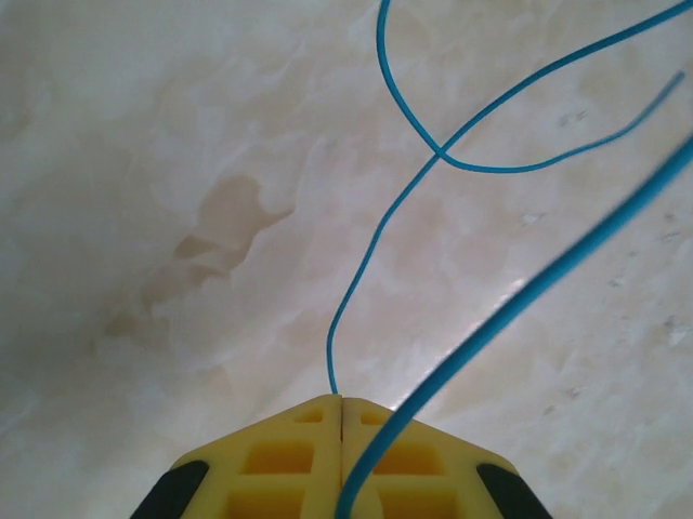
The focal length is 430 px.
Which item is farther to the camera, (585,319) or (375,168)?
(585,319)

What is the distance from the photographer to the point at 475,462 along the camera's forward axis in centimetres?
6.5

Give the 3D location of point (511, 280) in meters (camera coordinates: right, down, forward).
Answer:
(0.075, 0.008, 0.184)

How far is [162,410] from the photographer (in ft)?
0.495

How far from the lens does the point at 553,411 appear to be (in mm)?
187

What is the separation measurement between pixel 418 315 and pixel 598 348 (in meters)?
0.090

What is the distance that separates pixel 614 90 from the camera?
0.200 meters

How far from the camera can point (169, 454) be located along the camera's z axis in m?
0.151

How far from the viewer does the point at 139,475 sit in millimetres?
149

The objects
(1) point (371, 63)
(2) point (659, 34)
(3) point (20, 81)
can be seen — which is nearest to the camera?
(3) point (20, 81)

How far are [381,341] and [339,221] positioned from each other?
0.051m

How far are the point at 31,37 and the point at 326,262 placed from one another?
0.128 metres

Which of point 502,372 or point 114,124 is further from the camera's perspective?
point 502,372

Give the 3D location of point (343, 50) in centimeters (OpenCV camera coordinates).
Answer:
(0.2, -8.5, 17.0)

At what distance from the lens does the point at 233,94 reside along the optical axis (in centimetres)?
15.9

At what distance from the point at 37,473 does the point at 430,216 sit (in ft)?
0.555

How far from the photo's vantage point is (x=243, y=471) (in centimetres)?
6.4

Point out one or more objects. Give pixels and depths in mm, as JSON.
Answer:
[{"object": "worktop", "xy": [164, 162], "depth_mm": 153}]
